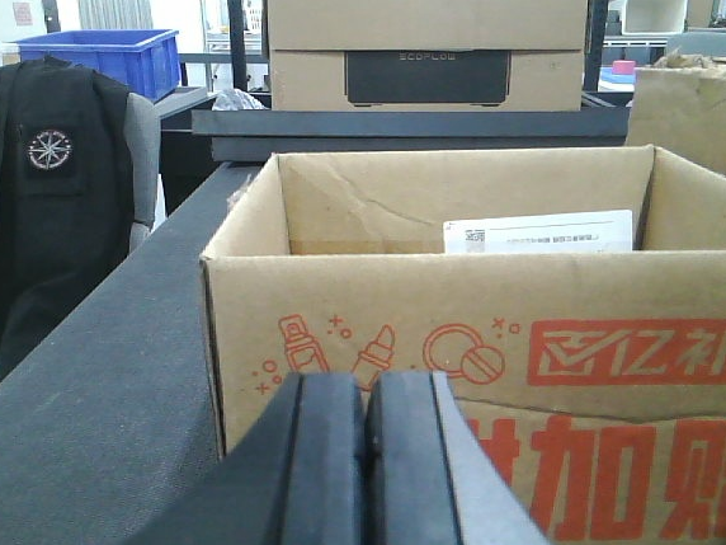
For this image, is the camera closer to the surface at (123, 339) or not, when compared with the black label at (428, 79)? Yes
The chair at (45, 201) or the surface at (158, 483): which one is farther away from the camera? That would be the chair at (45, 201).
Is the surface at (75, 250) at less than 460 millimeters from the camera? No
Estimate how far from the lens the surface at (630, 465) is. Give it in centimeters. Roughly 22.0 centimeters from the viewpoint.
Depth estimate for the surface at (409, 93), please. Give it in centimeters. About 94.6 centimeters.
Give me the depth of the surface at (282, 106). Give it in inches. Its depth is about 37.9 inches.
